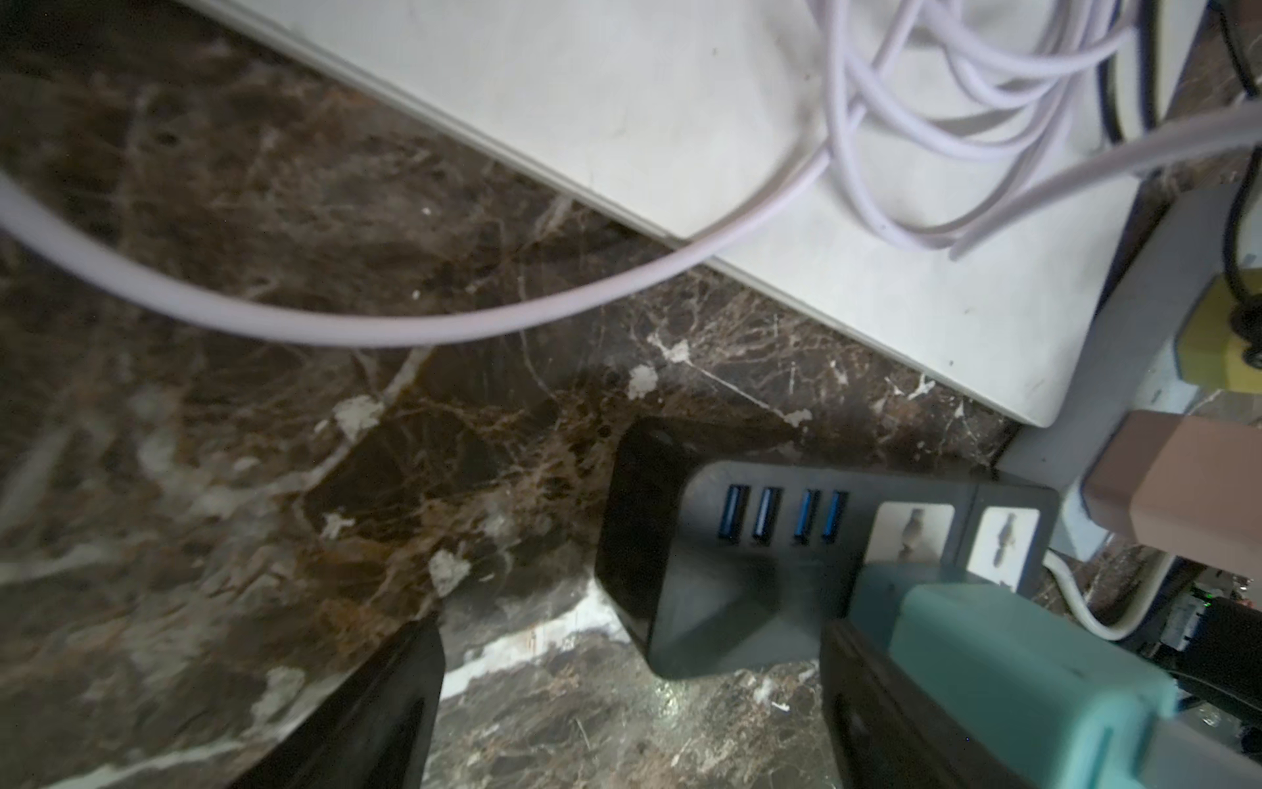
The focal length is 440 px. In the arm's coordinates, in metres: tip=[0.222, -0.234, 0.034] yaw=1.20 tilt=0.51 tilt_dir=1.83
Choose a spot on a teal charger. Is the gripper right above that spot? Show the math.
Teal charger: pixel (1009, 655)
Spot straight below the gripper: (626, 644)
Offset right in the picture ≈ 0.065 m
Offset up in the picture ≈ 0.004 m
Picture right, in the arm's axes = (cos(yaw), sin(yaw)) = (cos(1.20), sin(1.20)) = (0.362, 0.932)
Picture up, in the arm's axes = (-sin(yaw), cos(yaw)) = (-0.932, 0.362)
Move = offset right × picture right + offset up × picture up = 0.065 × (0.362, 0.932) + 0.004 × (-0.932, 0.362) = (0.020, 0.062) m
Goal = tip + move = (0.222, -0.234) + (0.020, 0.062) = (0.242, -0.172) m
Distance to move = √(0.020² + 0.062²) = 0.065 m
Lined up (within 0.02 m)? 0.065 ≥ 0.02, so no
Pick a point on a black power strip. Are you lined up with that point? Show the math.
Black power strip: pixel (750, 567)
Spot straight below the gripper: (626, 644)
Offset right in the picture ≈ 0.028 m
Offset up in the picture ≈ 0.014 m
Picture right, in the arm's axes = (cos(yaw), sin(yaw)) = (cos(1.20), sin(1.20)) = (0.362, 0.932)
Picture up, in the arm's axes = (-sin(yaw), cos(yaw)) = (-0.932, 0.362)
Move = offset right × picture right + offset up × picture up = 0.028 × (0.362, 0.932) + 0.014 × (-0.932, 0.362) = (-0.003, 0.031) m
Goal = tip + move = (0.222, -0.234) + (-0.003, 0.031) = (0.219, -0.203) m
Distance to move = √((-0.003)² + 0.031²) = 0.031 m
Lined up (within 0.02 m)? 0.031 ≥ 0.02, so no
